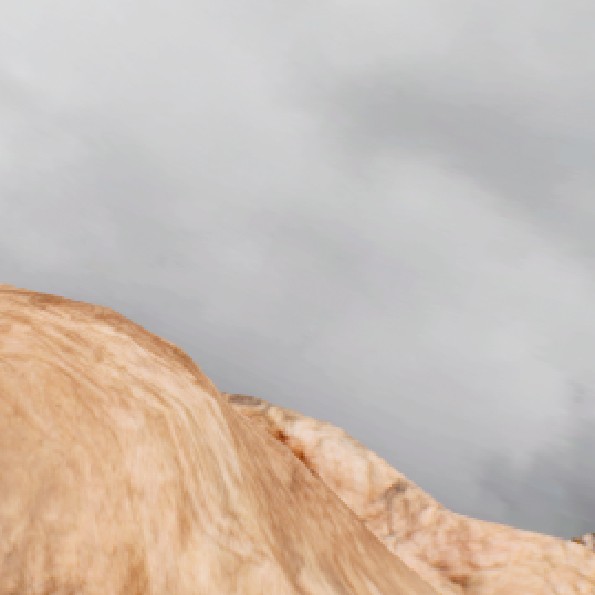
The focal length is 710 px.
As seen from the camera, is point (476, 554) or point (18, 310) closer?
point (18, 310)

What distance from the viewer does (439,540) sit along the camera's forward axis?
30588 mm

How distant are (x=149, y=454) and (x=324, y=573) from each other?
2811 mm

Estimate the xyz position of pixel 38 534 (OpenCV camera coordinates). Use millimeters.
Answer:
(-1405, 1275, 3632)

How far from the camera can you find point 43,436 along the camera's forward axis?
13.0 ft

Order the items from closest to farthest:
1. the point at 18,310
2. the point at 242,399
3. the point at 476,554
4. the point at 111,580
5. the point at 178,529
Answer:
the point at 111,580 < the point at 178,529 < the point at 18,310 < the point at 476,554 < the point at 242,399

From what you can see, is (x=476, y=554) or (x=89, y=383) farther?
(x=476, y=554)

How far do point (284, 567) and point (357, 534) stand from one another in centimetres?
263

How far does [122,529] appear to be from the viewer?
13.6ft

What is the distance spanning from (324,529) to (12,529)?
176 inches

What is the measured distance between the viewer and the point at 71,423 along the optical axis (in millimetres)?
4189

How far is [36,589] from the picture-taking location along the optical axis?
11.6ft

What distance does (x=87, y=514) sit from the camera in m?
3.96

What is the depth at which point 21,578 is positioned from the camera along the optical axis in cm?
347

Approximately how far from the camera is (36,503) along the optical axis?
3698mm

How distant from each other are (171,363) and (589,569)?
26.9 m

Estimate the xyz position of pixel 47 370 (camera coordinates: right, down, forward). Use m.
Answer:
(-1.62, 0.48, 4.33)

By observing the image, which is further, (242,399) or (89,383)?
(242,399)

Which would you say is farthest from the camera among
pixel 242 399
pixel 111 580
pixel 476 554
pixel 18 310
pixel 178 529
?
pixel 242 399

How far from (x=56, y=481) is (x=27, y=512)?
0.28 m

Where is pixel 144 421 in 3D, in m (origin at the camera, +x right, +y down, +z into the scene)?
(-1.06, 0.85, 4.69)

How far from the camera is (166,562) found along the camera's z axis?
4334mm

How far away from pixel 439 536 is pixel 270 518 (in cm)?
2671
